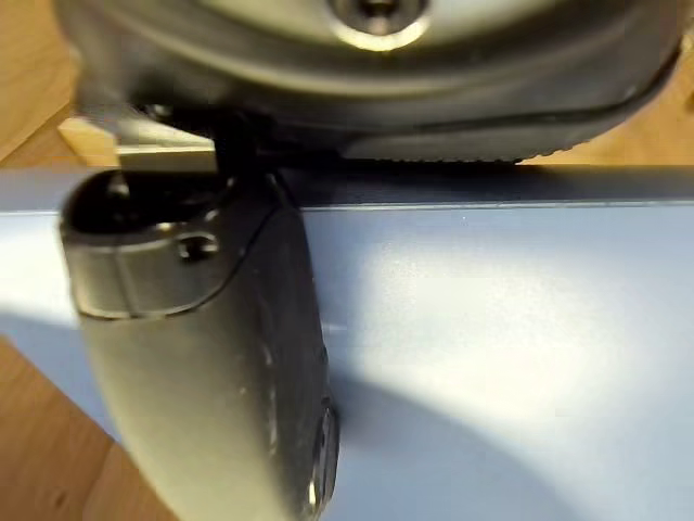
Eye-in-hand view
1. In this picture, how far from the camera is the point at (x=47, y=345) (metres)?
0.102 metres.
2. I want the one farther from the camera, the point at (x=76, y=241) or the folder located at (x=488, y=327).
The folder located at (x=488, y=327).
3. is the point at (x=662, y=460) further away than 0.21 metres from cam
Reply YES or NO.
NO.
